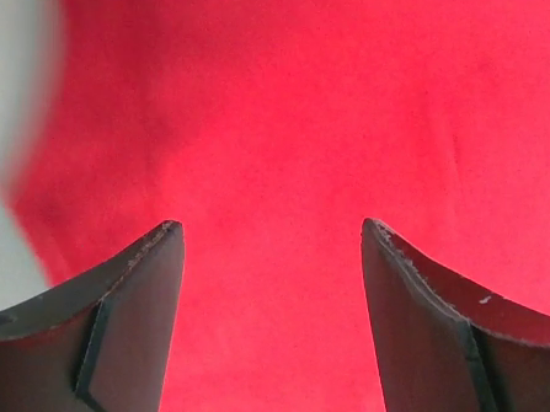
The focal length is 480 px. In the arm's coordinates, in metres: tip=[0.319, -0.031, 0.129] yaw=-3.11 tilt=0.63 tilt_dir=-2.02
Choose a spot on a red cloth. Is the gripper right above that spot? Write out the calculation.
Red cloth: at (308, 54)
Where the gripper would land: (206, 144)
Error right in the picture ≈ 0.054 m
Error up in the picture ≈ 0.043 m
Picture right, in the arm's axes = (cos(yaw), sin(yaw)) = (cos(-3.11), sin(-3.11)) = (-1.000, -0.032)
Picture up, in the arm's axes = (-sin(yaw), cos(yaw)) = (0.032, -1.000)
Move = error right × picture right + error up × picture up = 0.054 × (-1.000, -0.032) + 0.043 × (0.032, -1.000) = (-0.053, -0.045) m
New position = tip + move = (0.319, -0.031) + (-0.053, -0.045) = (0.266, -0.076) m
Length of the move = √((-0.053)² + (-0.045)²) = 0.070 m
Lined up (within 0.02 m)? 0.070 ≥ 0.02, so no
